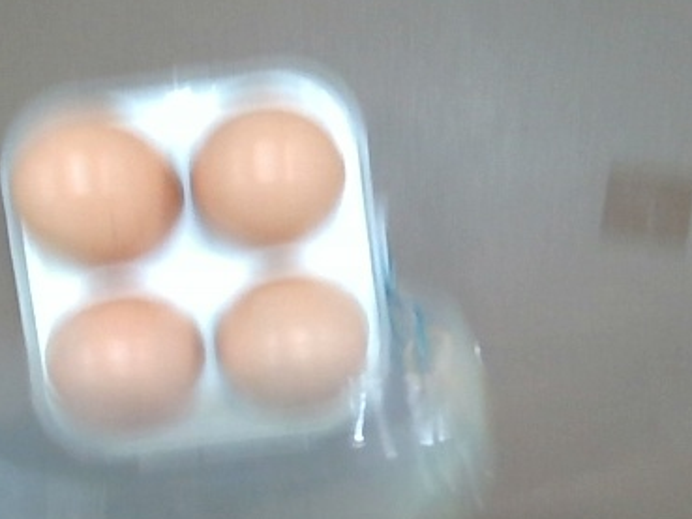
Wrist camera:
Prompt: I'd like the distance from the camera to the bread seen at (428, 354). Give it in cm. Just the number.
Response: No bread in view.

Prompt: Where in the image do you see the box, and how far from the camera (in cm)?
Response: (188, 250), 19.9 centimeters

